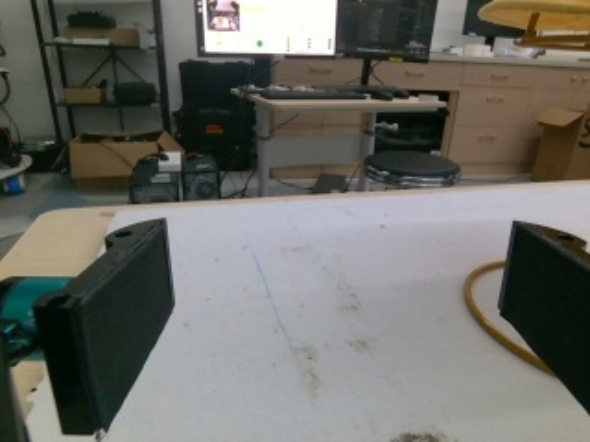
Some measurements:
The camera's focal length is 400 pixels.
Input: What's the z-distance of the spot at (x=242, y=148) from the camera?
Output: 9.4 ft
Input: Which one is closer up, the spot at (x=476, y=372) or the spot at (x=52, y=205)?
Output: the spot at (x=476, y=372)
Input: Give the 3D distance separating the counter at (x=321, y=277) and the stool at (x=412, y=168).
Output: 3.4 ft
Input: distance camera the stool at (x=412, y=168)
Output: 4.2 ft
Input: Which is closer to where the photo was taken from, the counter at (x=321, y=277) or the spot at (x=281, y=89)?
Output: the counter at (x=321, y=277)
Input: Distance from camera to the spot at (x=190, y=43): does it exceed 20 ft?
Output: no
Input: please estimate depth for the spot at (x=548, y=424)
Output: 0.7 ft
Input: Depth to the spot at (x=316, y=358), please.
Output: 0.8 ft
